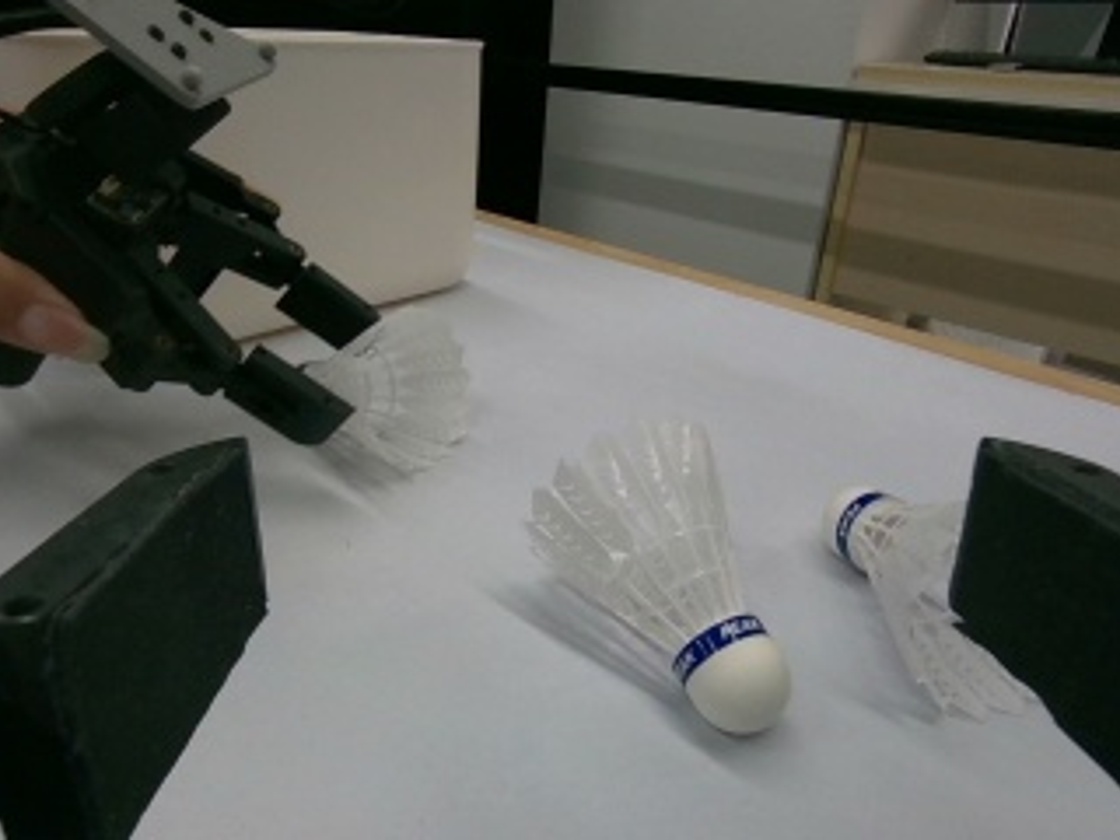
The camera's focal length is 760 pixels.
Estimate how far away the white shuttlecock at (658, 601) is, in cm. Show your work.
Physical span: about 7.3 cm
Opposite edges: (602, 438), (694, 706)
Span in the image = sqrt((694 - 602)^2 + (706 - 438)^2) = 283 px
Depth = focal length * physical span / span in the image = 760 * 7.3 / 283 = 19.6 cm
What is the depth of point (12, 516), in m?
0.260
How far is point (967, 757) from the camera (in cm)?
18.6
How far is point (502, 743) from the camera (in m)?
0.185
